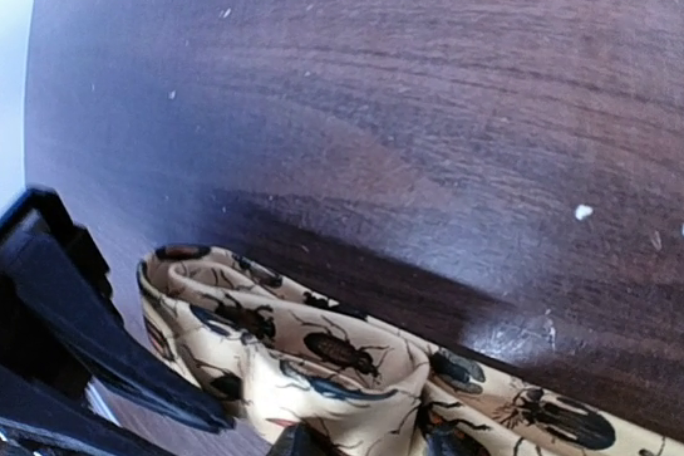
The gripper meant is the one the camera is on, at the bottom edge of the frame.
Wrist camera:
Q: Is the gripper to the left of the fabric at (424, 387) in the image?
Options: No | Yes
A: Yes
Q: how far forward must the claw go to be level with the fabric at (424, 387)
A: 8 millimeters
